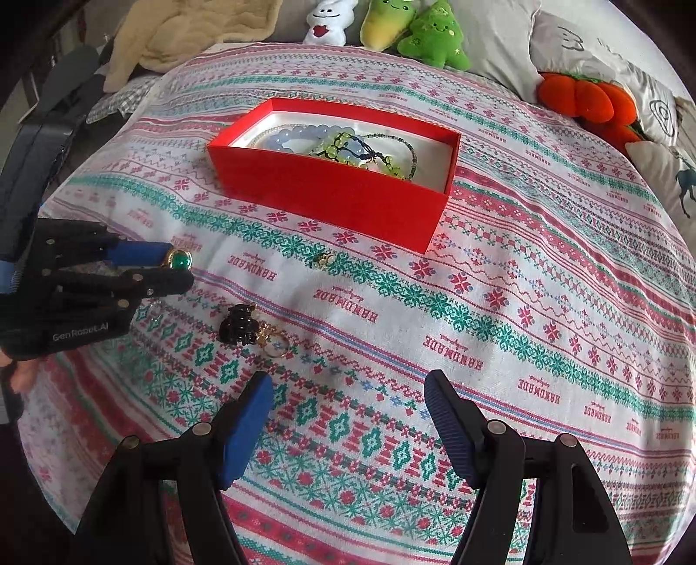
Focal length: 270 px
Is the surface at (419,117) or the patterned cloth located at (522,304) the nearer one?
the patterned cloth located at (522,304)
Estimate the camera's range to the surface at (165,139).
23 cm
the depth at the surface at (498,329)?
15 cm
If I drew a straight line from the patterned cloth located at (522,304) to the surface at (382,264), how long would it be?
11 cm
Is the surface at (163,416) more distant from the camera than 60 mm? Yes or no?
yes
